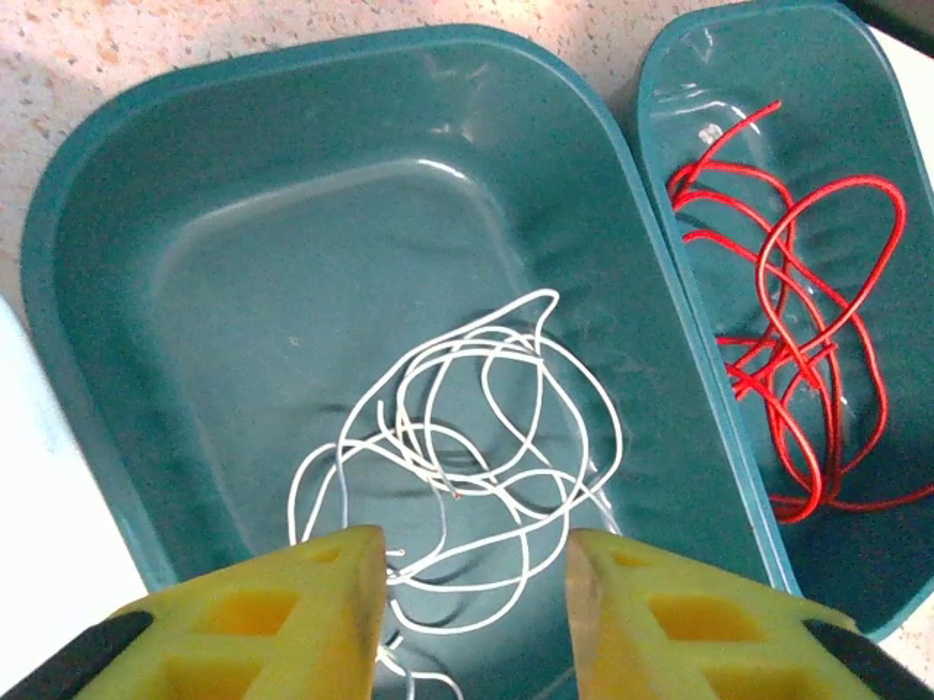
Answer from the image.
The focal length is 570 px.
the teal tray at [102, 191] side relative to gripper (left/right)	left
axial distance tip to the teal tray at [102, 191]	0.059m
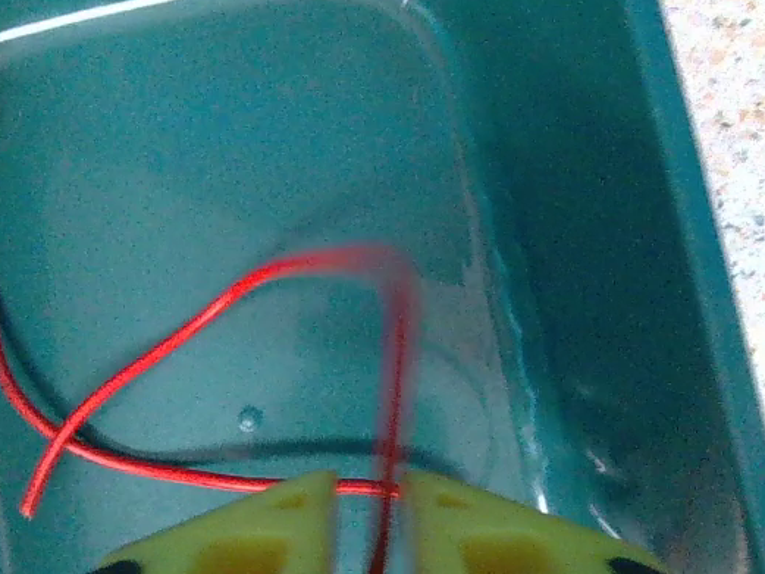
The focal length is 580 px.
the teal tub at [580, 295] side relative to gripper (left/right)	right
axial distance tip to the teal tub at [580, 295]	0.032m
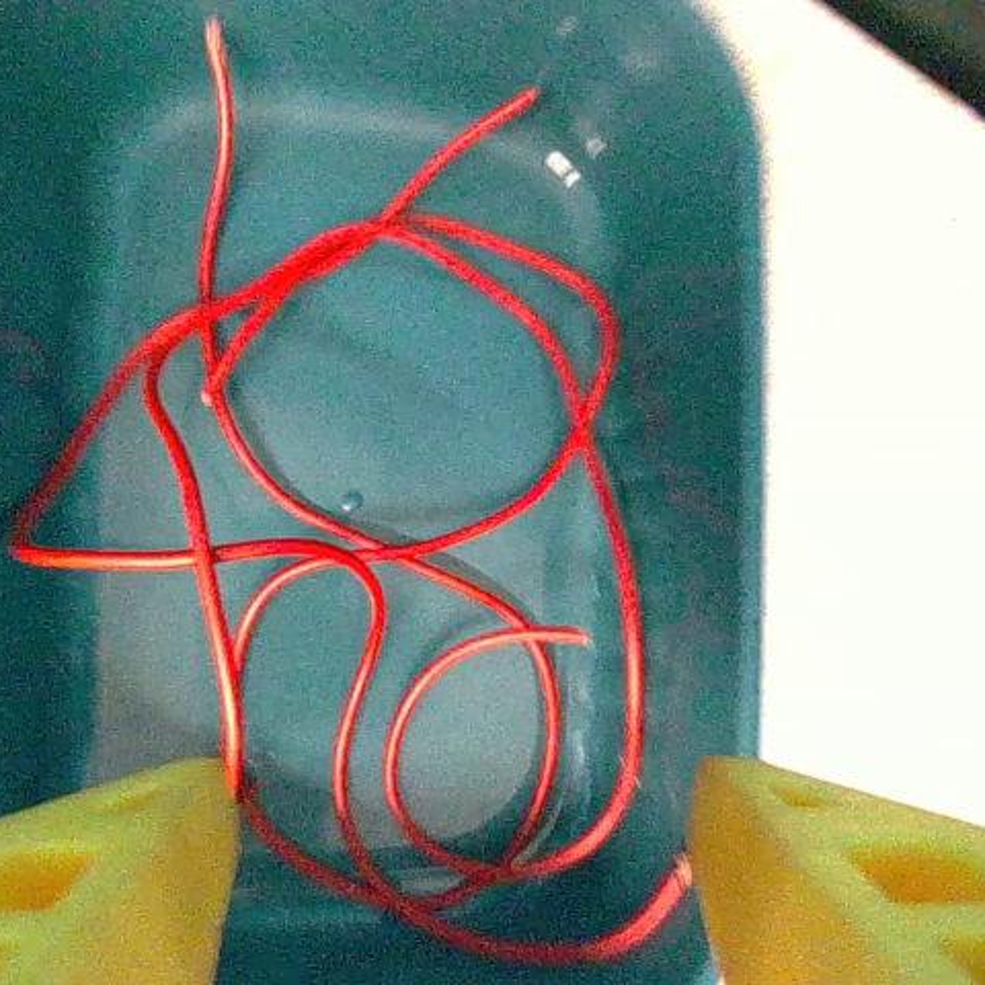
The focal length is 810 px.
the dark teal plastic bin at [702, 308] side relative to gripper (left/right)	right
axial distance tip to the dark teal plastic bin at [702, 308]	0.118m
